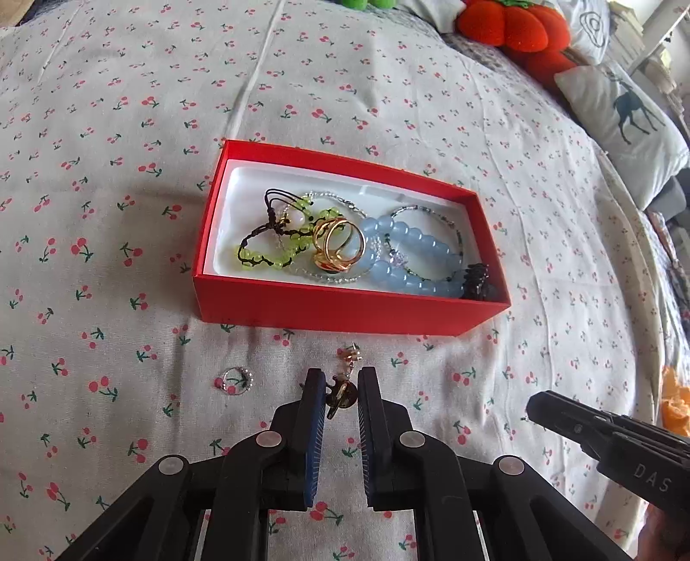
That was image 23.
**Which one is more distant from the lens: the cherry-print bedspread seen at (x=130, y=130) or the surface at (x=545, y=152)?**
The surface at (x=545, y=152).

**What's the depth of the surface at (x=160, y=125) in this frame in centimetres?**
20.1 cm.

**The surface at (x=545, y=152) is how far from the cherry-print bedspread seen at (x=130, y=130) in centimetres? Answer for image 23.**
55.5 cm.

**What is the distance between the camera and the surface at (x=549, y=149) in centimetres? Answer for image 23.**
40.4 cm.

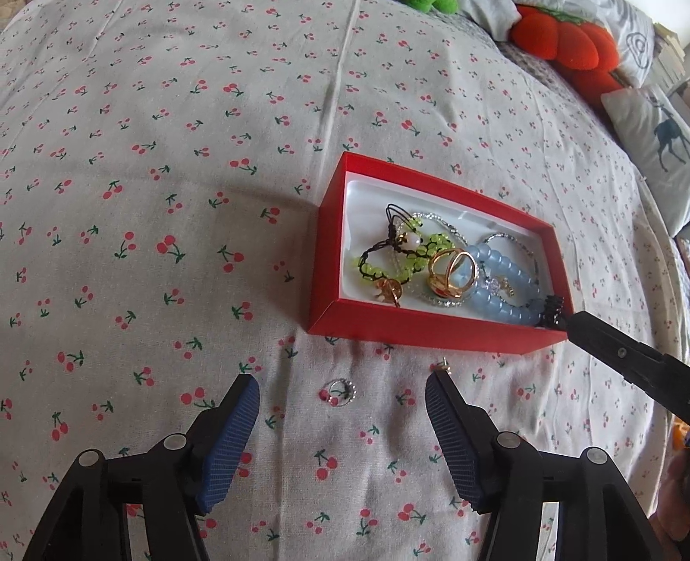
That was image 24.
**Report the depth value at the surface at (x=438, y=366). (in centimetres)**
20.1 cm.

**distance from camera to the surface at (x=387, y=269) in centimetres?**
17.3 cm.

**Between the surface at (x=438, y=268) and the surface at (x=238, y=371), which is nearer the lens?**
The surface at (x=238, y=371).

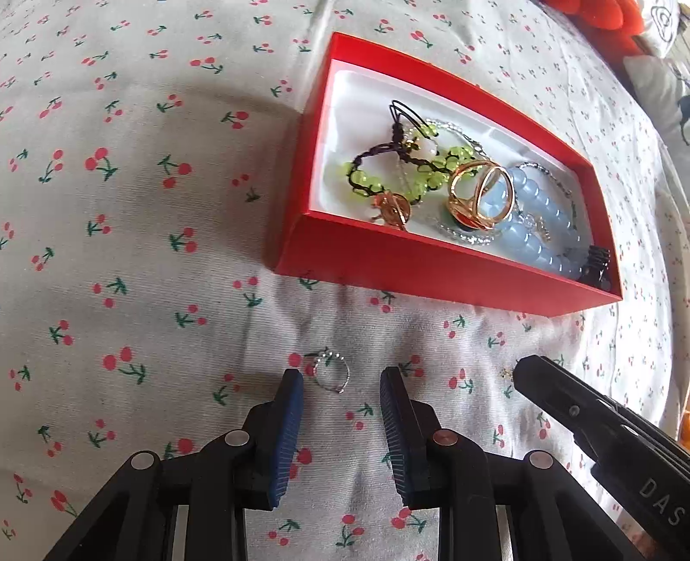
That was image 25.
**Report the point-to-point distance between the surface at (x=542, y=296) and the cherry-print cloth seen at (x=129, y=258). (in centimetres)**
19.1 cm.

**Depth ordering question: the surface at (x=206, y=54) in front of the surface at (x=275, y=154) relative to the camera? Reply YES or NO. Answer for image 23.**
NO.

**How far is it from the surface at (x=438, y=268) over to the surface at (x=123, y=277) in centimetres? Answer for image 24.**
19.2 cm.

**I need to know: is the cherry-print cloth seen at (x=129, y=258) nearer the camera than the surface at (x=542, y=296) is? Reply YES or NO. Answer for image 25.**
YES.

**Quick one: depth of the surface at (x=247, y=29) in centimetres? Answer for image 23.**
26.6 cm.

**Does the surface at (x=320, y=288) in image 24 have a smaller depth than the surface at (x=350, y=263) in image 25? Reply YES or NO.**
NO.

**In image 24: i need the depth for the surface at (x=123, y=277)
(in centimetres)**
15.1 cm.

